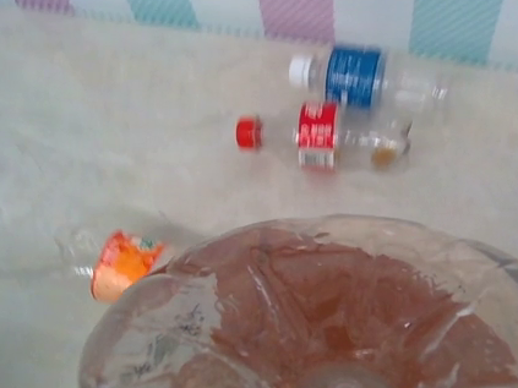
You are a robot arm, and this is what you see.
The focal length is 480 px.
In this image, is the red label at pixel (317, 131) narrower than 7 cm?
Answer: Yes.
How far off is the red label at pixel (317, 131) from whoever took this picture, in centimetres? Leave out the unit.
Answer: 41.7
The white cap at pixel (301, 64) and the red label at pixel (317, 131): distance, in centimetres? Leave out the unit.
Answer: 9.8
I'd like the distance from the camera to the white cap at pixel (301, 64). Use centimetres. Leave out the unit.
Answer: 47.4
